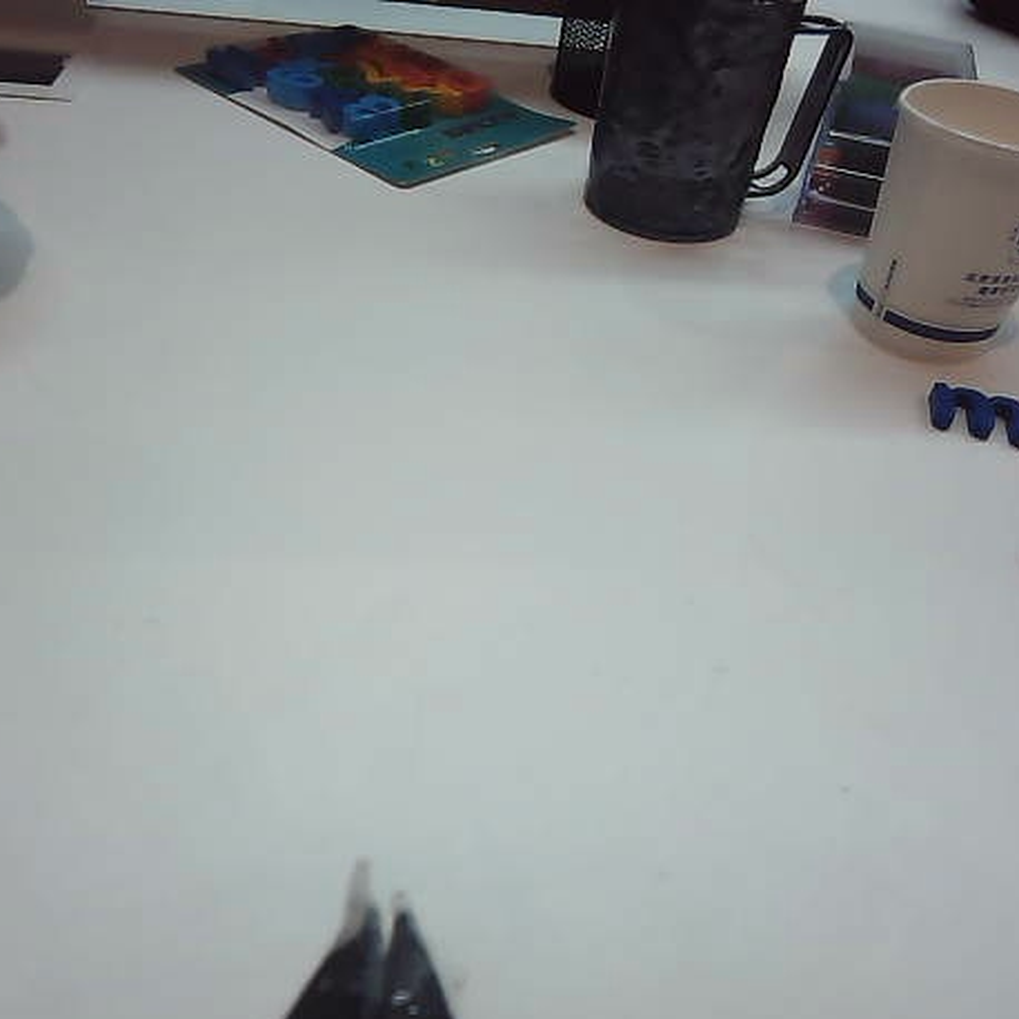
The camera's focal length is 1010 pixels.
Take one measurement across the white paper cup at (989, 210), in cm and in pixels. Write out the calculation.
True span ≈ 9.9 cm
Edges: (957, 357), (1016, 92)
Span in pixels = √((1016 − 957)² + (357 − 92)²) = 271 px
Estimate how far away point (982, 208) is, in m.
0.346
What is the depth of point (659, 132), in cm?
42.3
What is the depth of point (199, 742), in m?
0.228
